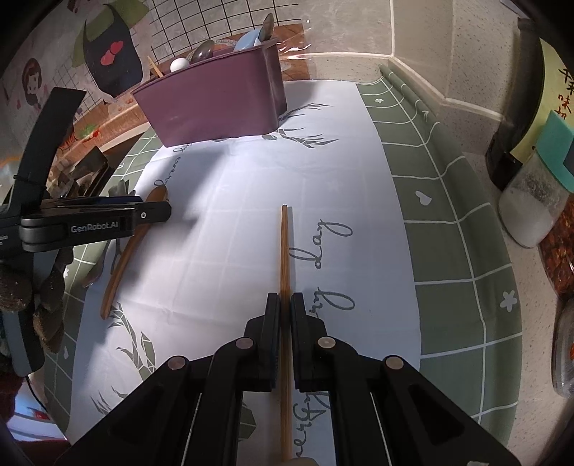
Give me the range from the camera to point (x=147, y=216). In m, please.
0.158 m.
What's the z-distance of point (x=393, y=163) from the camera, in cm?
17.4 cm.
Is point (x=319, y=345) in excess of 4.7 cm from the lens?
Yep.
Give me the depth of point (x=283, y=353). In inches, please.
4.5 in.
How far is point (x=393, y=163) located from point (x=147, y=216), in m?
0.219 m.
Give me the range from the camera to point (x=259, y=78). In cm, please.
17.0 cm.
